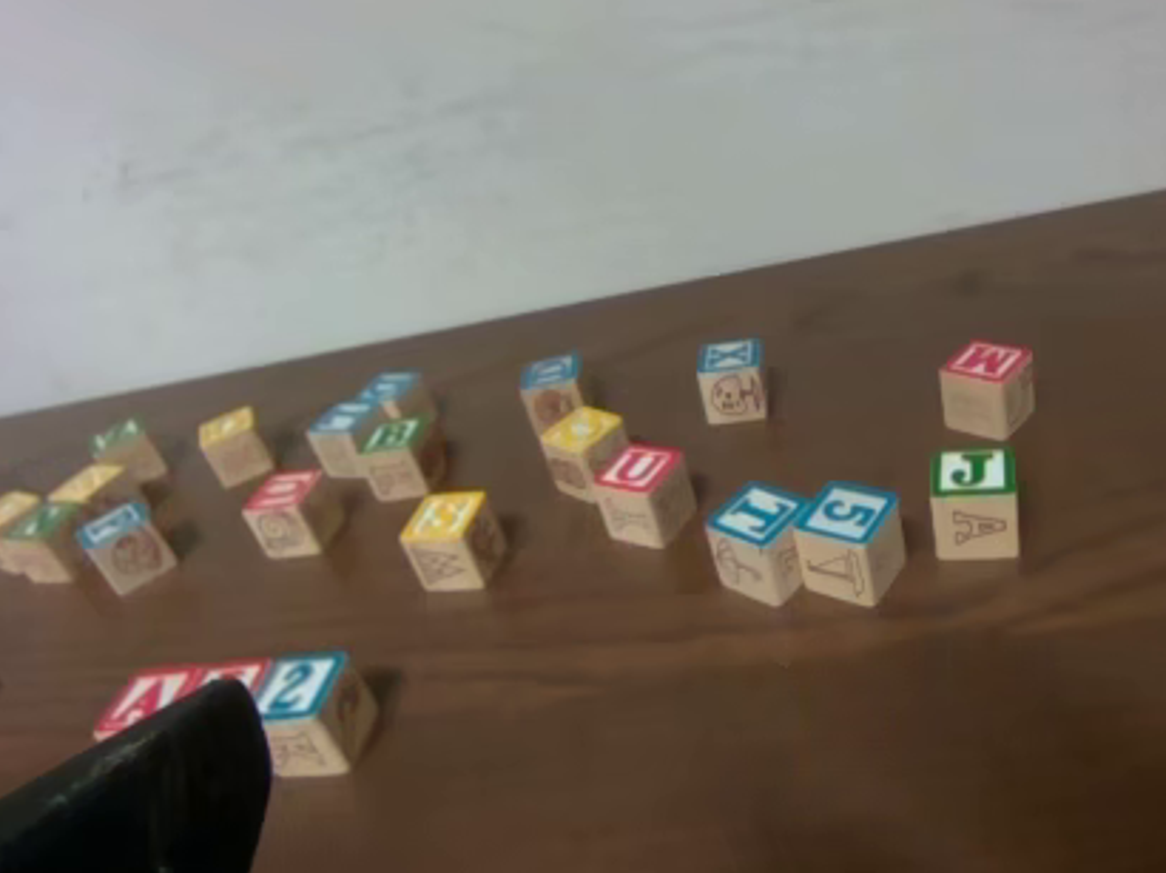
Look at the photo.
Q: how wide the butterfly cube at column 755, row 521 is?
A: 33mm
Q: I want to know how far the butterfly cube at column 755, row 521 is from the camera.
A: 342mm
